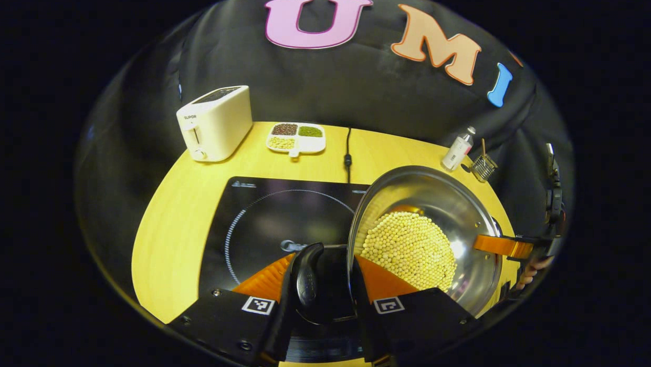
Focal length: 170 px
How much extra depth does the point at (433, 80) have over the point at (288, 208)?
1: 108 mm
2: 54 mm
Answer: 1: 108 mm
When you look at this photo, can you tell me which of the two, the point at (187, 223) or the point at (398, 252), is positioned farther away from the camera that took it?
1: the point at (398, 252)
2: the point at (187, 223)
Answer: 2: the point at (187, 223)
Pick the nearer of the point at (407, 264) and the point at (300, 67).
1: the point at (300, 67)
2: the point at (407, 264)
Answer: 2: the point at (407, 264)
